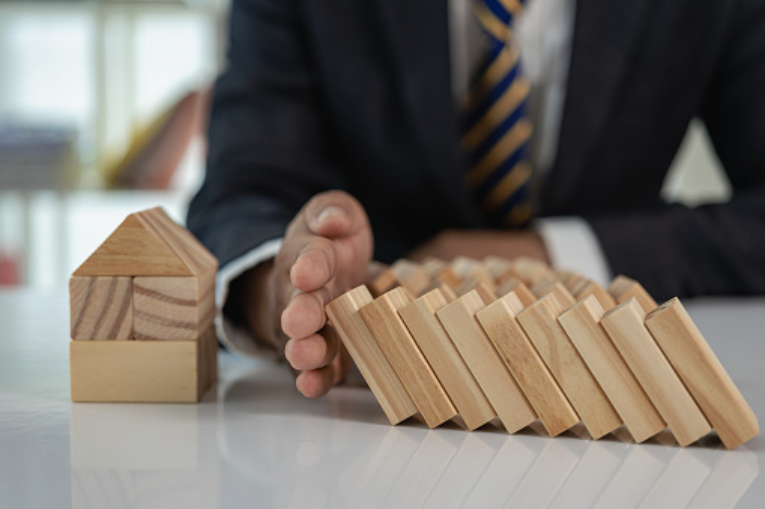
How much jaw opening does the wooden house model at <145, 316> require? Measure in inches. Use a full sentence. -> The breadth of the wooden house model at <145, 316> is about 2.8 in.
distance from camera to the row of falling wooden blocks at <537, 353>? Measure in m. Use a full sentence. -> From where the picture was taken, the row of falling wooden blocks at <537, 353> is about 0.603 m away.
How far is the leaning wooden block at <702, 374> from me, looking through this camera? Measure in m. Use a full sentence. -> The depth of the leaning wooden block at <702, 374> is 0.580 m.
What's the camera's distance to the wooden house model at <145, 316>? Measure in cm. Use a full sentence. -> The depth of the wooden house model at <145, 316> is 65.8 cm.
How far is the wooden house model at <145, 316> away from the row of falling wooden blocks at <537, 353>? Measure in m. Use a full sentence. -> The real-world distance between the wooden house model at <145, 316> and the row of falling wooden blocks at <537, 353> is approximately 0.196 m.
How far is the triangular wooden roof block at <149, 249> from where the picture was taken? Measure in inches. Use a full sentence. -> Measured from the camera, the triangular wooden roof block at <149, 249> is 25.7 in away.
